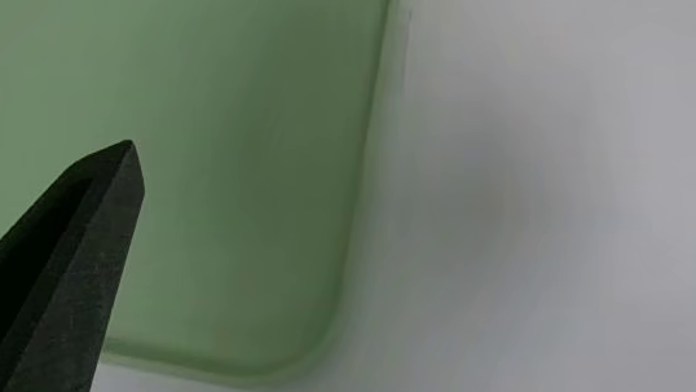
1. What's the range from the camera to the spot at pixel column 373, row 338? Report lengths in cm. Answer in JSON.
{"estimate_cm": 28.6}
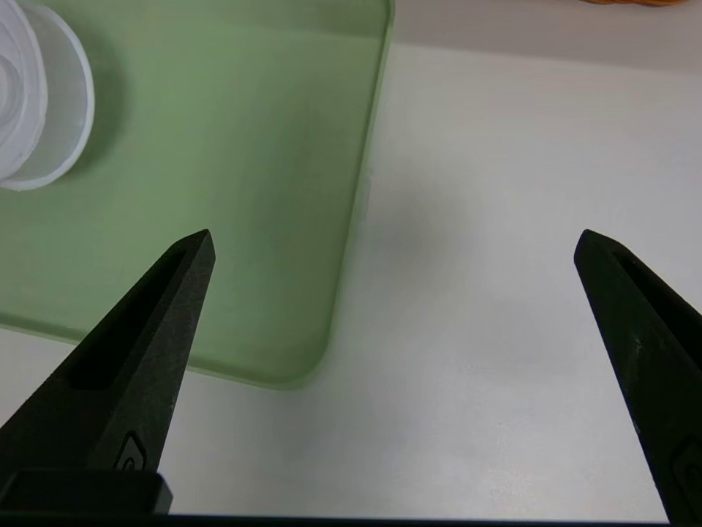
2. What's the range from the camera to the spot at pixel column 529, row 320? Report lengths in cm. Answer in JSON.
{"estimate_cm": 27.4}
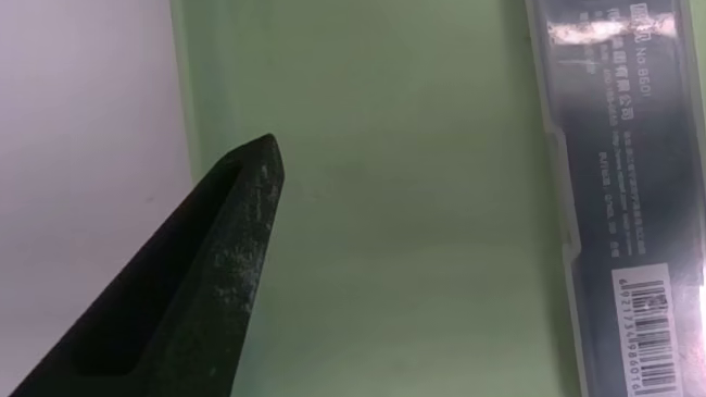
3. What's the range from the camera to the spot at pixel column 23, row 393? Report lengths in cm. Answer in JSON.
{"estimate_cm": 7.8}
